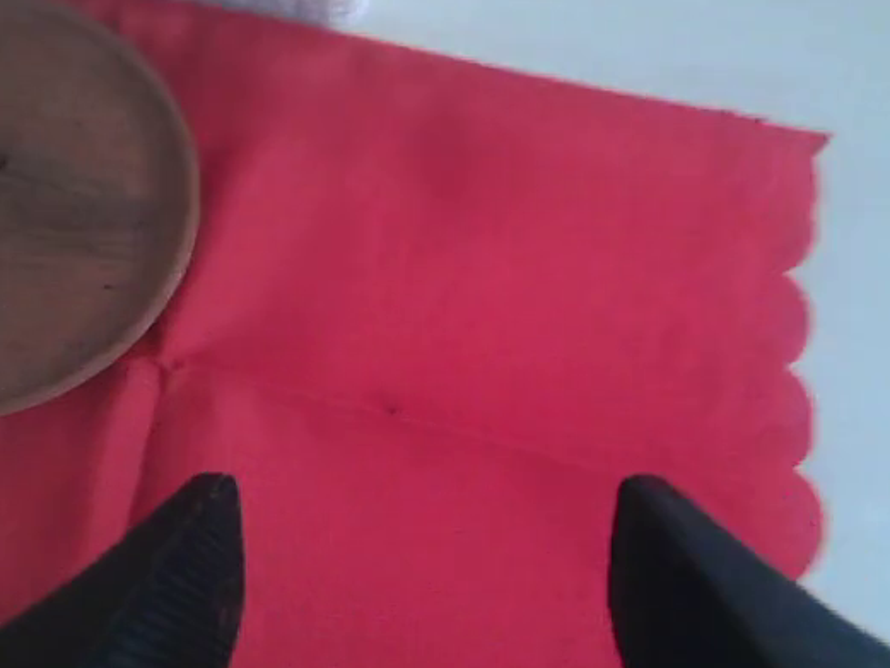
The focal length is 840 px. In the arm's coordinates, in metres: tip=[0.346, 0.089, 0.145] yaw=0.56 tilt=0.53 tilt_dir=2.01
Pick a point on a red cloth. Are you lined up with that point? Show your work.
Red cloth: at (482, 292)
Where the gripper would land: (384, 484)
Error right in the image: about 0.032 m
Error up in the image: about 0.065 m
Image right, in the arm's axes = (cos(yaw), sin(yaw)) = (cos(0.56), sin(0.56)) = (0.847, 0.531)
Image up, in the arm's axes = (-sin(yaw), cos(yaw)) = (-0.531, 0.847)
Move = error right * image right + error up * image up = 0.032 * (0.847, 0.531) + 0.065 * (-0.531, 0.847) = (-0.007, 0.072) m
Goal = tip + move = (0.346, 0.089) + (-0.007, 0.072) = (0.339, 0.161) m
Length of the move = sqrt((-0.007)^2 + 0.072^2) = 0.072 m
Lined up (within 0.02 m)? 0.072 >= 0.02, so no
